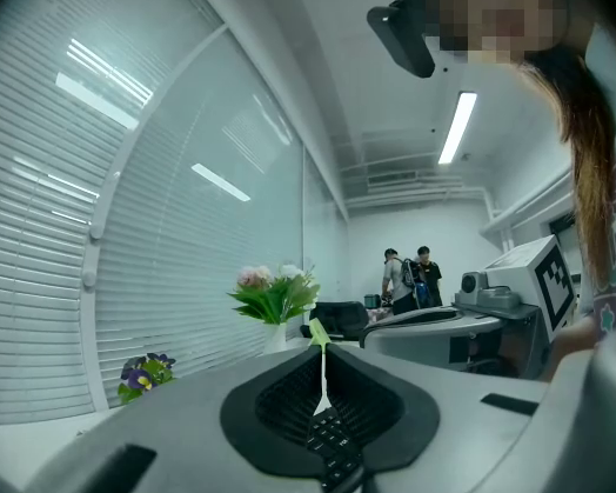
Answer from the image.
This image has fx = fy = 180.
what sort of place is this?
an indoor office or lab room
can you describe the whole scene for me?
it's a wide, fisheye view of a white room with glass panels and blinds along the left and strip lighting overhead. flowers stand near a grey surface in front, and a white box with a black and white square marker is on the right. a person with long hair is close by on the right, and some people are standing at the back.
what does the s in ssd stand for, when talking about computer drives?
solid, as in solid-state drive
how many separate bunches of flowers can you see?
two
How far is it from the long ceiling strip light at (459,128) over to point (383,135)? [meters] Round it. Digits only.
1.2
is the long ceiling strip light at (459,128) more distant from the lens than point (432,246)
Answer yes or no.
no
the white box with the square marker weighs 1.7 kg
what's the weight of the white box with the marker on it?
1.7 kg
